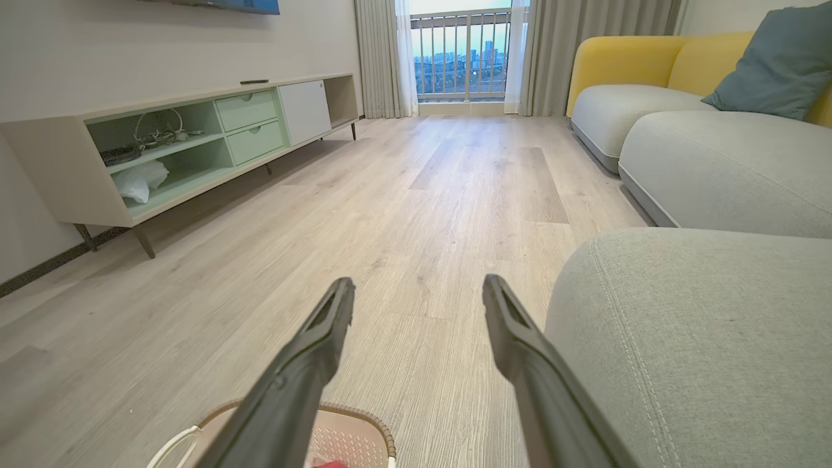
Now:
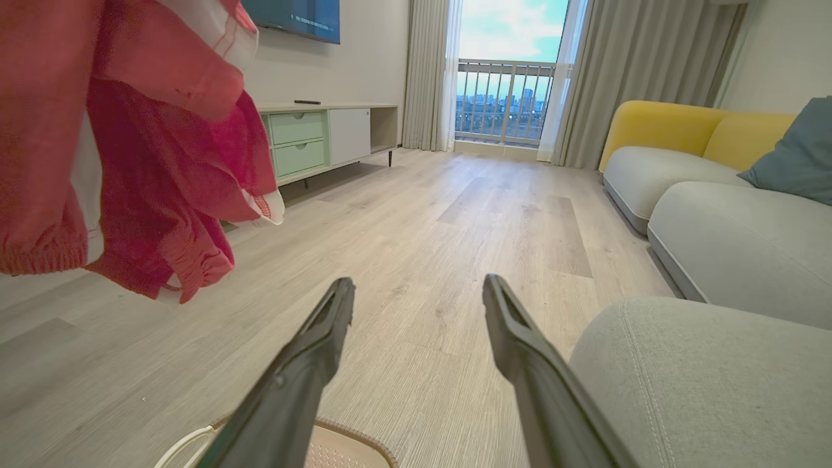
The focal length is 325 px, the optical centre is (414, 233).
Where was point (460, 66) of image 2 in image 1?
[413, 23]
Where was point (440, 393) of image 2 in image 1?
[429, 356]
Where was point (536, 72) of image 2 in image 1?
[492, 20]
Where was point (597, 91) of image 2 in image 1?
[556, 34]
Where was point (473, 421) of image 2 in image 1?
[464, 377]
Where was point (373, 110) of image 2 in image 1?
[327, 82]
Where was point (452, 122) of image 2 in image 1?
[412, 85]
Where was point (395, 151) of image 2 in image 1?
[358, 122]
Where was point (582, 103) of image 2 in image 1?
[542, 47]
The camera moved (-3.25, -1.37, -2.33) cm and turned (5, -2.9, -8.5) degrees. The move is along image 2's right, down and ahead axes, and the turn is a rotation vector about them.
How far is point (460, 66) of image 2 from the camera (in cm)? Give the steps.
Same point in image 1: (413, 23)
Lens distortion: small
Without the rotation = (413, 23) rotated by (-5, 2.9, 8.5) degrees = (457, 64)
Parallax in x = 457 − 460 = -3 px, too small to triangulate
Depth by eye ≈ 374.0 cm
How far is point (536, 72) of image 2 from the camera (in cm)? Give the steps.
Same point in image 1: (492, 20)
Lens distortion: small
Without the rotation = (492, 20) rotated by (-5, 2.9, 8.5) degrees = (533, 70)
Parallax in x = 533 − 536 = -3 px, too small to triangulate
Depth by eye ≈ 355.3 cm
